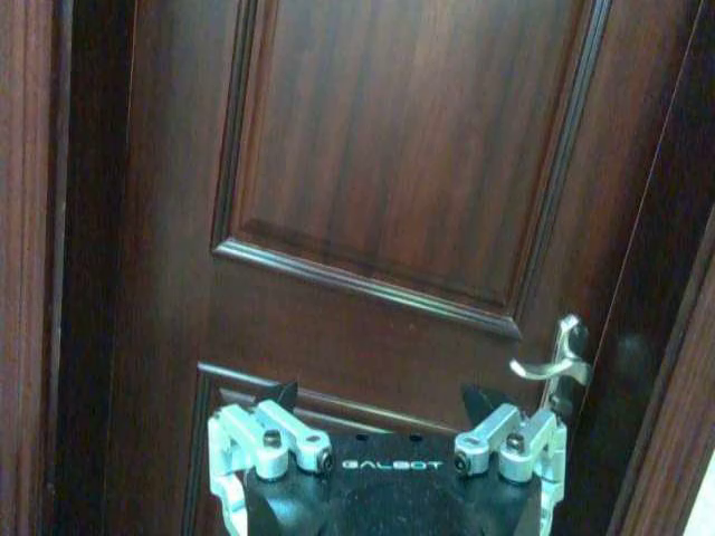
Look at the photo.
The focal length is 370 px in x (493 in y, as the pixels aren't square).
> Camera distance of the surface at <228, 367>? No need to be exact.
The depth is 55 cm.
> From this vantage point, how far off is the surface at <641, 379>? No need to be exact.
Roughly 49 cm.
> Need depth of the surface at <264, 149> from the camera. No need to be exact.
51 cm or so.
> Along the viewing direction, how far away is the surface at <167, 321>? No need to be exact.
54 cm from the camera.
> What's the distance from my viewpoint to the surface at <171, 94>? No need to be exact.
Close to 49 cm.
